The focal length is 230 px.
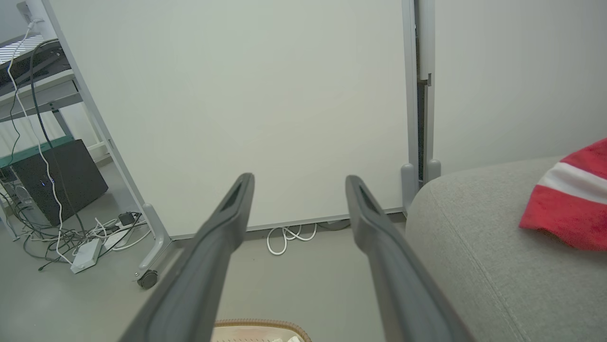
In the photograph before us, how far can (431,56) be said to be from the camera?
0.608m

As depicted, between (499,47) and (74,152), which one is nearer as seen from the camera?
(499,47)

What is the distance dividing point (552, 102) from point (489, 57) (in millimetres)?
245

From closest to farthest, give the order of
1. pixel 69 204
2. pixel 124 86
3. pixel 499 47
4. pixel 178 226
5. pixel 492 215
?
pixel 492 215 < pixel 499 47 < pixel 124 86 < pixel 178 226 < pixel 69 204

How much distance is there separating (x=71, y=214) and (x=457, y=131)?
236.6cm

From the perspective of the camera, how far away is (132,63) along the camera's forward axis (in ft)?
2.206

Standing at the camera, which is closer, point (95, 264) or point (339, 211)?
point (339, 211)

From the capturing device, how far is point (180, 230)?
93.1 cm

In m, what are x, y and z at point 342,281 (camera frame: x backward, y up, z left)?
(-0.682, -0.337, -0.121)

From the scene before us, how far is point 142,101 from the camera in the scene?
2.356 ft

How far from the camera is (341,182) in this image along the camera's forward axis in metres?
0.785

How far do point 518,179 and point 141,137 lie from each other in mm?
992

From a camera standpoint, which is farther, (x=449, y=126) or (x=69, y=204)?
(x=69, y=204)

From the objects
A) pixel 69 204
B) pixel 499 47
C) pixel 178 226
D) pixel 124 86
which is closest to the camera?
pixel 499 47

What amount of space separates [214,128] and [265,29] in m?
0.329

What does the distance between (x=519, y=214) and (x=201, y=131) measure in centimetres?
78.3

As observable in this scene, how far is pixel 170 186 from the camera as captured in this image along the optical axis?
844 millimetres

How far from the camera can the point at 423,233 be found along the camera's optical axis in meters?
0.396

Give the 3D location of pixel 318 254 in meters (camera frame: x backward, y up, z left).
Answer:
(-0.798, -0.296, -0.058)

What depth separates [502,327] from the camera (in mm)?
212

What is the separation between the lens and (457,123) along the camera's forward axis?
676 millimetres

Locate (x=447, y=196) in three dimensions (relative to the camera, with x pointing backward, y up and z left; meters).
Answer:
(-0.394, -0.048, -0.251)

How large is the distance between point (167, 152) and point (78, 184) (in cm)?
160.2
